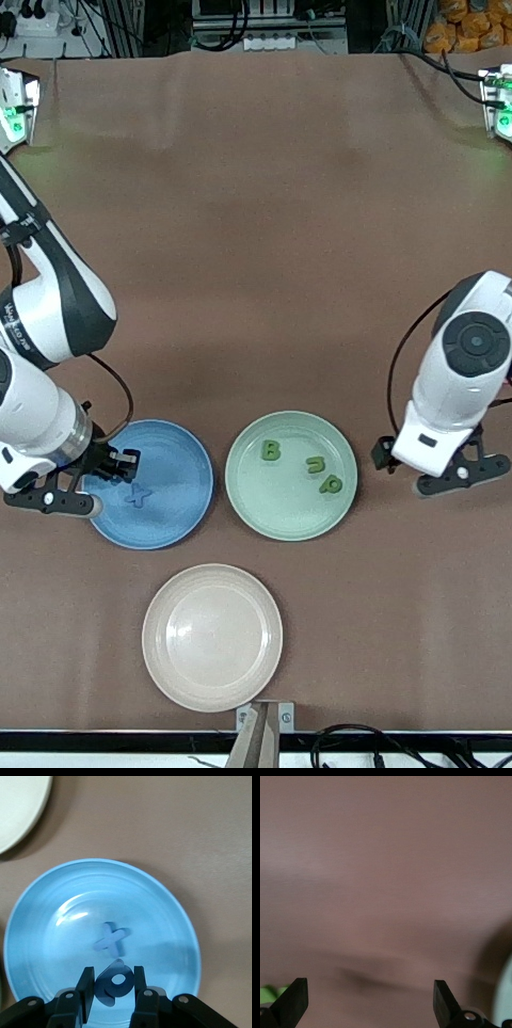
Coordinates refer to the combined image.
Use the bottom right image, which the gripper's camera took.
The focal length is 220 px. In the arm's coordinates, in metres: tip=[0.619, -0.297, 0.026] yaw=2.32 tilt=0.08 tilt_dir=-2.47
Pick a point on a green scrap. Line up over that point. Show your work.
Green scrap: at (271, 994)
Going straight down, the gripper lands at: (373, 976)
Error right in the picture ≈ -0.094 m
Error up in the picture ≈ -0.015 m
Picture right, in the arm's axes = (cos(yaw), sin(yaw)) = (cos(2.32), sin(2.32)) = (-0.681, 0.732)
Picture up, in the arm's axes = (-sin(yaw), cos(yaw)) = (-0.732, -0.681)
Move = error right · picture right + error up · picture up = -0.094 · (-0.681, 0.732) + (-0.015) · (-0.732, -0.681) = (0.075, -0.059) m
Target = tip + move = (0.619, -0.297) + (0.075, -0.059) = (0.694, -0.356) m
Length of the move = √(0.075² + (-0.059)²) = 0.095 m
Lined up to begin with (within 0.02 m)? 0.095 ≥ 0.02, so no
